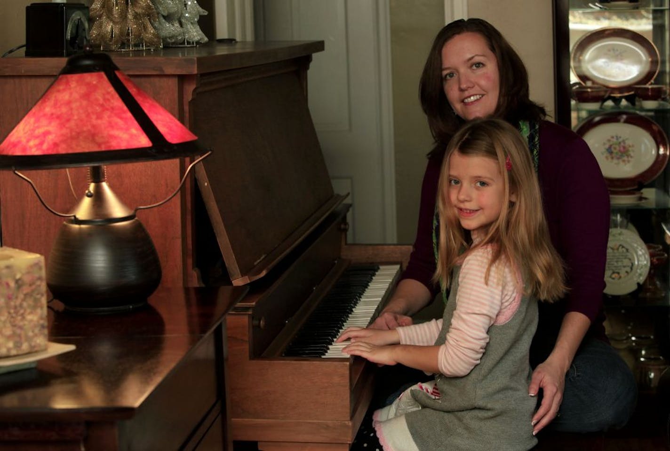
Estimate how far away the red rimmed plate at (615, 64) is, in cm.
372.1
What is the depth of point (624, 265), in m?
3.760
